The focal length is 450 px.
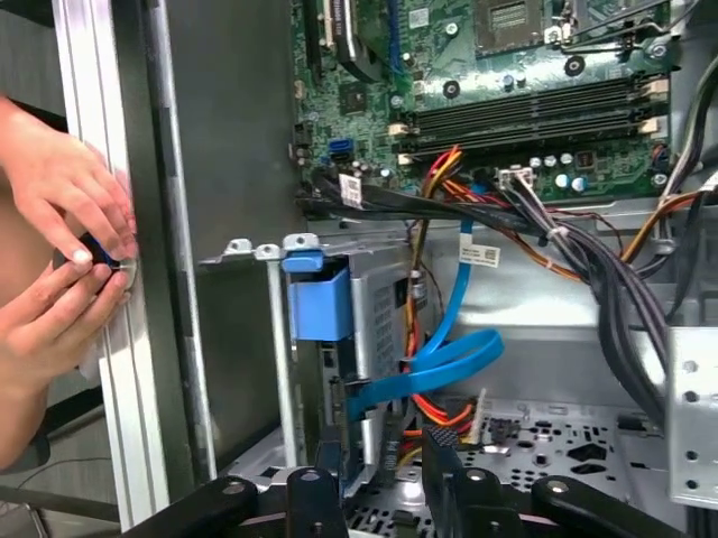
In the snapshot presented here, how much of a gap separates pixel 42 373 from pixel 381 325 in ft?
1.342

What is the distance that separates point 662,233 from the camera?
0.794 ft

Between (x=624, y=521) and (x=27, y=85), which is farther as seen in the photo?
(x=27, y=85)

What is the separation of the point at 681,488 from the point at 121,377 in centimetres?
50.3

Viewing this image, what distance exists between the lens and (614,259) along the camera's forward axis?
0.702 feet

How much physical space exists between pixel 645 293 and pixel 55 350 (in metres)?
0.479

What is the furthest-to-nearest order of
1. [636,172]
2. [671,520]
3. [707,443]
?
[636,172], [671,520], [707,443]

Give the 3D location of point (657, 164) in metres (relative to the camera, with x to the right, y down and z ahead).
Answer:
(0.174, -0.063, 0.253)

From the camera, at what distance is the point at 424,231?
268mm

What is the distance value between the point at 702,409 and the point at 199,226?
0.223 metres

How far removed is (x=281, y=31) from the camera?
329 mm

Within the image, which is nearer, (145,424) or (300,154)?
(300,154)

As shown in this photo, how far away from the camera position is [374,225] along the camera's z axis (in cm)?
34.1

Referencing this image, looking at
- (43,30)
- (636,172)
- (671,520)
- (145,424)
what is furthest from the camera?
(43,30)

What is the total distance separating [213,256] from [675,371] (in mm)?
209

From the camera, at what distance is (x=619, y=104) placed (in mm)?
254

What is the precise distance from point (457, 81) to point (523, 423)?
0.235 meters

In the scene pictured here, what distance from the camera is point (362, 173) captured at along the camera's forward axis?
325 millimetres

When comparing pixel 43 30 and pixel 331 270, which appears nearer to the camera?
pixel 331 270

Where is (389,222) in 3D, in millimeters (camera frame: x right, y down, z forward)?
(25, -38, 333)

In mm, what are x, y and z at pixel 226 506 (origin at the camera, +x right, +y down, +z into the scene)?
(-29, 52, 99)

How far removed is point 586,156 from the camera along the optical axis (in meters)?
0.266

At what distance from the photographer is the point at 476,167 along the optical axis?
0.288 metres
